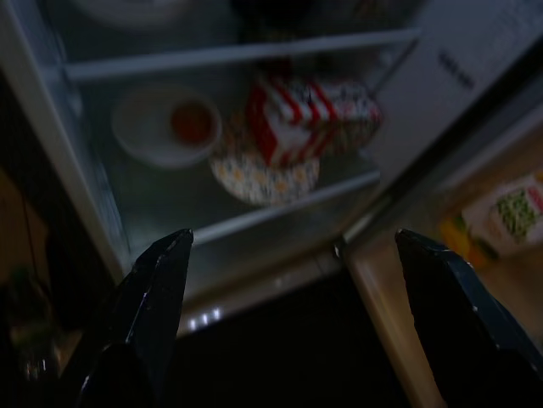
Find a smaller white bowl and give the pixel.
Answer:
(165,126)

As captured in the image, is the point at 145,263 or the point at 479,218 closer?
the point at 145,263

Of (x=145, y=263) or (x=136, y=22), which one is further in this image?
(x=136, y=22)

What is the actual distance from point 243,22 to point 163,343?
35.8 cm

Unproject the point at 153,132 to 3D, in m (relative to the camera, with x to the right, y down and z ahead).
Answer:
(-0.178, -0.102, 0.512)

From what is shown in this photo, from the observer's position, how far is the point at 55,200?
0.23 metres

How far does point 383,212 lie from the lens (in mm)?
649

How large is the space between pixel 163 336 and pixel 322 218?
68.2 cm

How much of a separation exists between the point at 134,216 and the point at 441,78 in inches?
18.16

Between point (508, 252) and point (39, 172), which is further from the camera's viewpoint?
point (508, 252)

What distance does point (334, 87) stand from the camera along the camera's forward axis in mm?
556

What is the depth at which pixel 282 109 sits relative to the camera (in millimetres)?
477

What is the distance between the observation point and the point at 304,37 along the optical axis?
39.8cm

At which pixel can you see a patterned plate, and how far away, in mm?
[263,174], 550 mm

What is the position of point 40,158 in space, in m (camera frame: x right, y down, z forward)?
(-0.129, -0.023, 0.191)

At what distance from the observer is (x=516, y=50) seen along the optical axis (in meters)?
0.39

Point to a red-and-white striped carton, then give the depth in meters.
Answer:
(306,114), 0.487 meters

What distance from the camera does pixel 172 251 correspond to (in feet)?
0.30

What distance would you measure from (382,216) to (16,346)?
67.5 centimetres

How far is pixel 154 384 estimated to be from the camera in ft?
0.24
